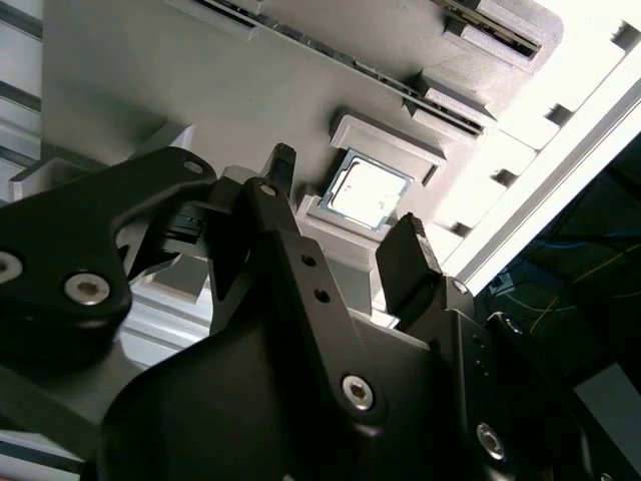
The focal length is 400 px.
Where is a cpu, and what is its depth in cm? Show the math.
Position in the image: (367, 189)
Edge pixels: (334, 176), (395, 207)
Apparent size = sqrt((395 - 334)^2 + (207 - 176)^2) = 68 px
Physical size: about 3.7 cm
Depth = focal length * physical size / apparent size = 400 * 3.7 / 68 = 21.8 cm
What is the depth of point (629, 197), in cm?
108.6
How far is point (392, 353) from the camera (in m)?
0.09
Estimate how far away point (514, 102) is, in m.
0.19
